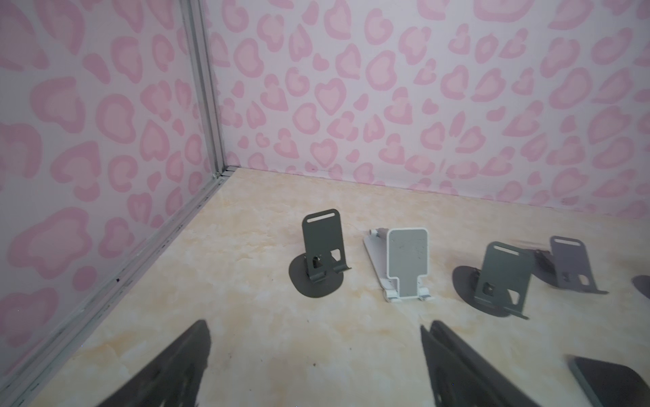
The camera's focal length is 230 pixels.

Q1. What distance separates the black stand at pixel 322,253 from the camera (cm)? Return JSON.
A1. {"estimate_cm": 30.9}

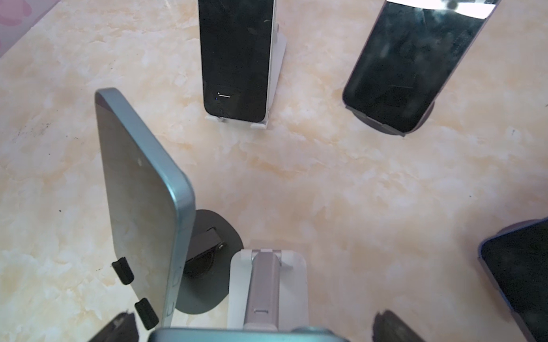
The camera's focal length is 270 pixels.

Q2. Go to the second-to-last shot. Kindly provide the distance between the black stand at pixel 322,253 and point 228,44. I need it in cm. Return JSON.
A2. {"estimate_cm": 49.1}

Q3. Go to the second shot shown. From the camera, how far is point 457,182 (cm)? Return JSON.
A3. {"estimate_cm": 25.9}

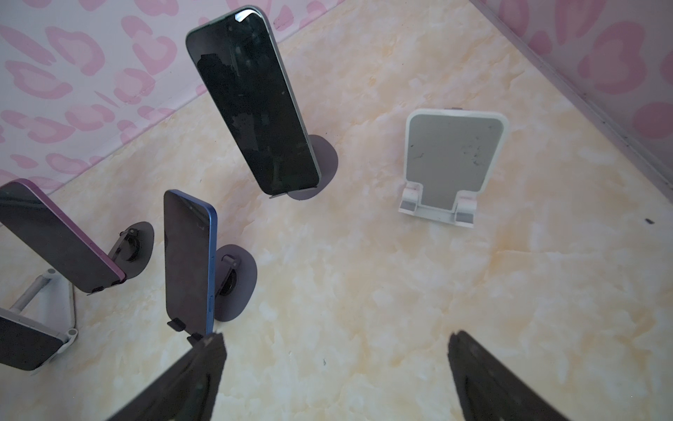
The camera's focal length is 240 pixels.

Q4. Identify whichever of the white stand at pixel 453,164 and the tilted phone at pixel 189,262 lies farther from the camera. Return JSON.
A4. {"estimate": "tilted phone"}

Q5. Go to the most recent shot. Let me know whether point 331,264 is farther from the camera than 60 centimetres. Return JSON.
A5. {"estimate": false}

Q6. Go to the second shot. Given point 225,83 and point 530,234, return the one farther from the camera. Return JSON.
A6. {"estimate": "point 225,83"}

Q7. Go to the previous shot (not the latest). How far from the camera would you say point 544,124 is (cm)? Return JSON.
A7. {"estimate_cm": 27.9}

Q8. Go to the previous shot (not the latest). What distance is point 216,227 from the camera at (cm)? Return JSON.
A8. {"estimate_cm": 25.0}

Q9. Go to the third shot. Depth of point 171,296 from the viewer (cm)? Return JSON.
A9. {"estimate_cm": 26.4}

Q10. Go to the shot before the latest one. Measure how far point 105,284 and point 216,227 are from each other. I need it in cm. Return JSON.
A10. {"estimate_cm": 11.4}

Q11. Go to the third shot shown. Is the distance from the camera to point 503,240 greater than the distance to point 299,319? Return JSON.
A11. {"estimate": false}

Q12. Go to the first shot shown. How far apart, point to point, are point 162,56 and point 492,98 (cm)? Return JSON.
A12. {"estimate_cm": 68.5}

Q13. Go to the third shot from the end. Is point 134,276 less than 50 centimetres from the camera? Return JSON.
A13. {"estimate": true}

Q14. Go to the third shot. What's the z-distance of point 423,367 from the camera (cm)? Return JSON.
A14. {"estimate_cm": 20.6}

